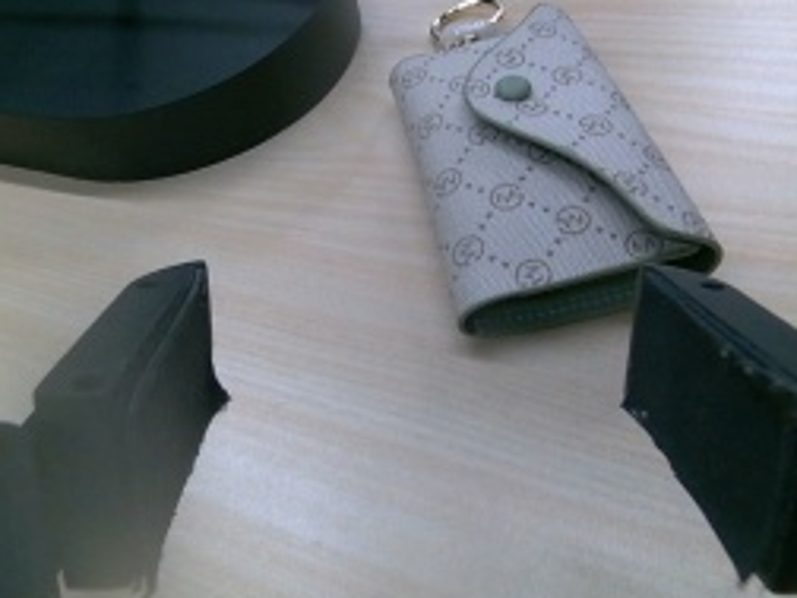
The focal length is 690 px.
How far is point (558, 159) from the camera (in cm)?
18.2
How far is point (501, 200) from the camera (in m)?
0.18
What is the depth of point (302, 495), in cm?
16.2
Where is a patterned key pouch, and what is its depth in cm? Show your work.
Position in the image: (564, 210)
Edges: (436, 214), (644, 132)
Size in the image = √((644 - 436)² + (214 - 132)²) = 224 px
Physical size ≈ 5.9 cm
Distance from the camera = focal length · physical size / size in the image = 690 · 5.9 / 224 = 18.2 cm
